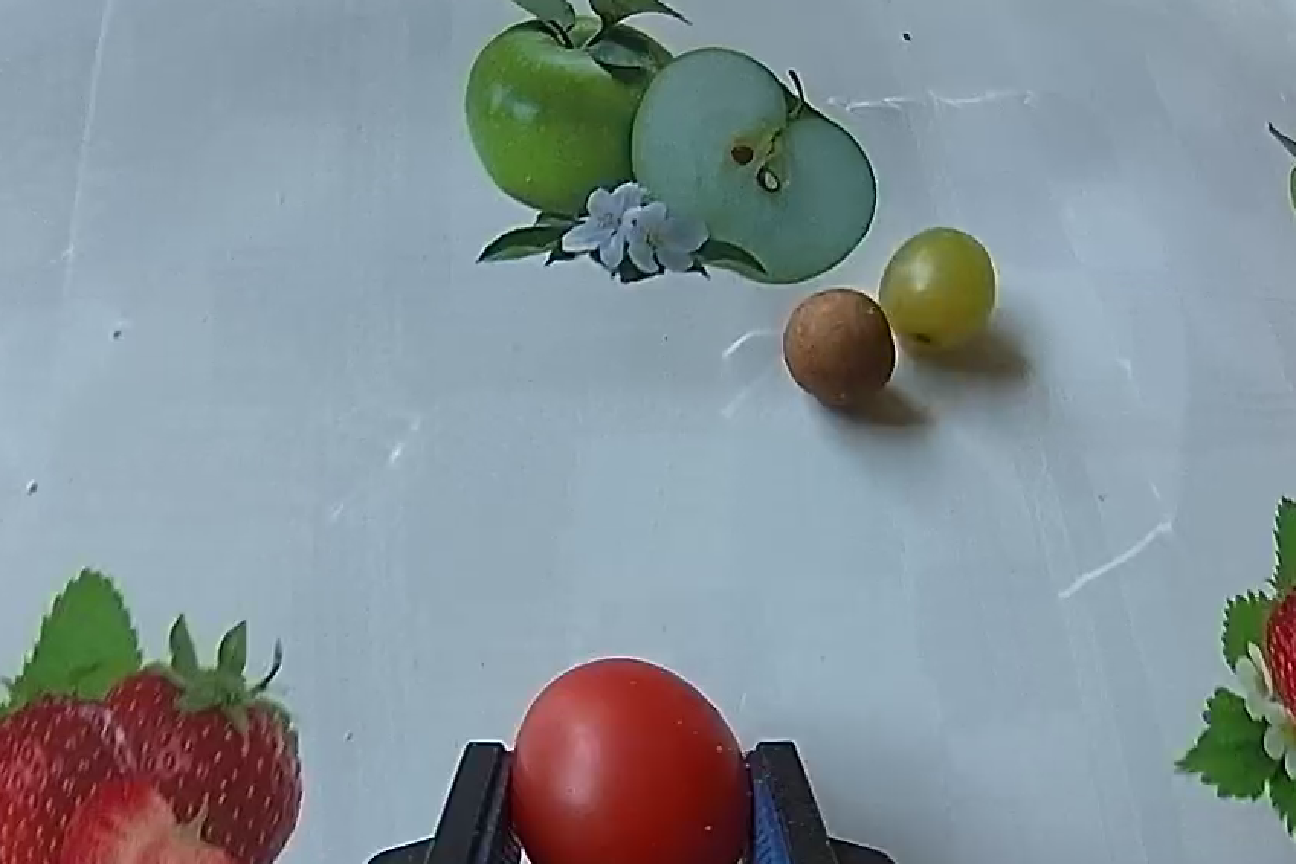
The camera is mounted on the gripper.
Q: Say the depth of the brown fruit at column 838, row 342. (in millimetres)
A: 165
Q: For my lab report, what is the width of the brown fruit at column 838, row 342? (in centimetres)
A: 2.0
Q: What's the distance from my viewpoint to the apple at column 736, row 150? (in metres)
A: 0.191
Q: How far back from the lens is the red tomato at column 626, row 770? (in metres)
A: 0.104
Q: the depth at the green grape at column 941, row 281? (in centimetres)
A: 17.1
